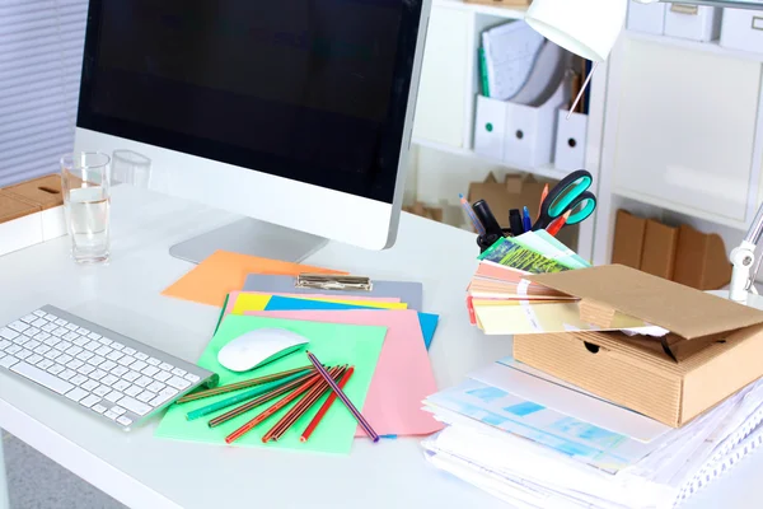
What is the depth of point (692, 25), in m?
2.137
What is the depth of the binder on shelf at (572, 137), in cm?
244.9
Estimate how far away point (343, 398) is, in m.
1.042
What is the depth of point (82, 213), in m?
1.418
